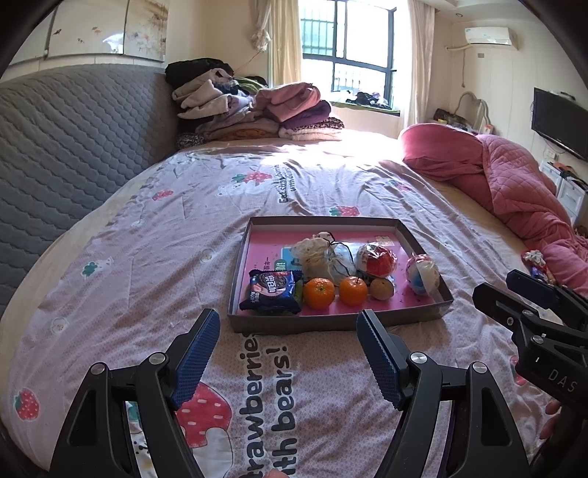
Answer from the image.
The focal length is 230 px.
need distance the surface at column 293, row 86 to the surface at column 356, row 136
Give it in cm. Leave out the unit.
50.2

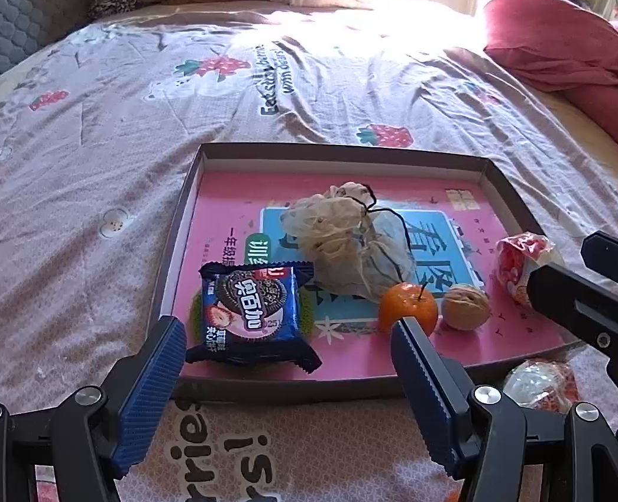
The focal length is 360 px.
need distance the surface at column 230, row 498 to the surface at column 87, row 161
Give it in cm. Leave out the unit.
33.8

